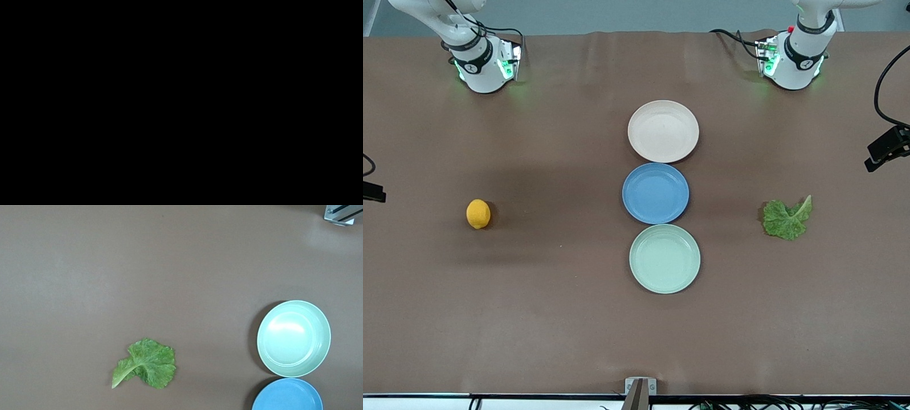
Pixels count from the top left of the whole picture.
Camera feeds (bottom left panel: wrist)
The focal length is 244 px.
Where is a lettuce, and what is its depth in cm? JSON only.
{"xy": [146, 365], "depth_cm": 60.9}
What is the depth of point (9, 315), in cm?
58.5
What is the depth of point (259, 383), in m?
0.650
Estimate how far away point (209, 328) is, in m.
0.626
